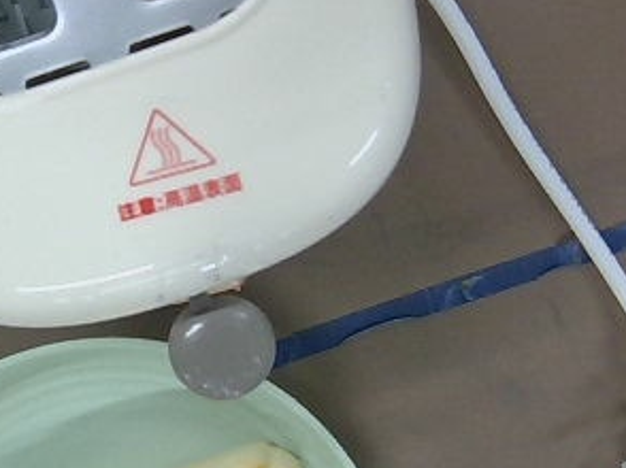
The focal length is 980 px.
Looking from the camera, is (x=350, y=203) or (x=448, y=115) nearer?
(x=350, y=203)

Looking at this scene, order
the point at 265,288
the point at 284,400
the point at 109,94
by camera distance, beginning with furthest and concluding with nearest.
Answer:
the point at 265,288
the point at 284,400
the point at 109,94

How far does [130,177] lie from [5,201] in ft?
0.084

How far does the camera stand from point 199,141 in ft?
0.636

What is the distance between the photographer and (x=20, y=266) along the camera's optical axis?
0.193 meters

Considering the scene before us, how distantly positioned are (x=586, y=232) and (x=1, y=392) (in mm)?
218

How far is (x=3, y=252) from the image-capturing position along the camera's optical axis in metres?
0.193

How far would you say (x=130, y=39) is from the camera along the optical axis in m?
0.195

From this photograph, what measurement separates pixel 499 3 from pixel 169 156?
0.671 ft

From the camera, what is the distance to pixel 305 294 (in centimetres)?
36.3

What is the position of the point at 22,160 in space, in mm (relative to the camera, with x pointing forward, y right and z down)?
(191, -58, -15)

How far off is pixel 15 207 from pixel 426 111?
0.201 metres

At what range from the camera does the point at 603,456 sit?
15.03 inches

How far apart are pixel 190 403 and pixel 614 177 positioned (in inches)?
6.87

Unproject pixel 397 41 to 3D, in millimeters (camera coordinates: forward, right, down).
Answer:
(200, 16, -38)

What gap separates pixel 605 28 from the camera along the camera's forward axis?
36.8 centimetres

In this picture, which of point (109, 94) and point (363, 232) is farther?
point (363, 232)

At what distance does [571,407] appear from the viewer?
0.379 metres

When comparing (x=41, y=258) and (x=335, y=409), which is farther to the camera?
(x=335, y=409)

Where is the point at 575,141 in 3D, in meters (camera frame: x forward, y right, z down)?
(0.370, 0.094, -0.033)

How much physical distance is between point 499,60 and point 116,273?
0.211 m

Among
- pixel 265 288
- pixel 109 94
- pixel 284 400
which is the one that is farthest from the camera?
pixel 265 288

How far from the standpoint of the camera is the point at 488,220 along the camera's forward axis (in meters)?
0.368
